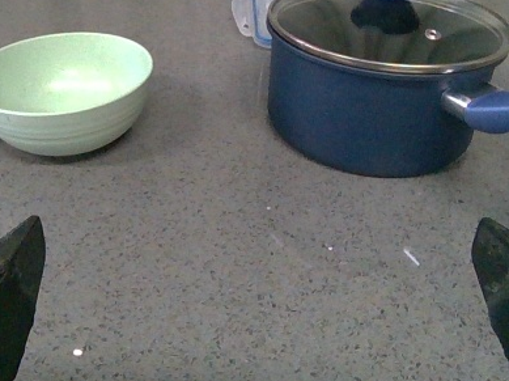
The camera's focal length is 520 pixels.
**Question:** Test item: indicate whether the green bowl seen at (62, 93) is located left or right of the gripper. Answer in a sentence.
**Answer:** The side of the gripper that the green bowl seen at (62, 93) is on is the left.

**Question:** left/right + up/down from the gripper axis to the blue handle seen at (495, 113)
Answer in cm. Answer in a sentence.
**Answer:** To line the gripper up with the blue handle seen at (495, 113) in its own frame, it should move 15.5cm right and 7.7cm down.

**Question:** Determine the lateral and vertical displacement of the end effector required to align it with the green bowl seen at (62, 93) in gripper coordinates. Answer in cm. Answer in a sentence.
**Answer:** Aligning the claw with the green bowl seen at (62, 93) in the gripper's frame takes 13.0cm left and 13.6cm down.

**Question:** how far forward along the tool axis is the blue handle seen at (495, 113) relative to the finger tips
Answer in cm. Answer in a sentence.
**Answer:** Along the tool axis, the blue handle seen at (495, 113) sits beyond the tool tip by 17.9cm.

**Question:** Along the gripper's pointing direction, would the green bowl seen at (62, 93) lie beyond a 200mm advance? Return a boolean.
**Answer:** true

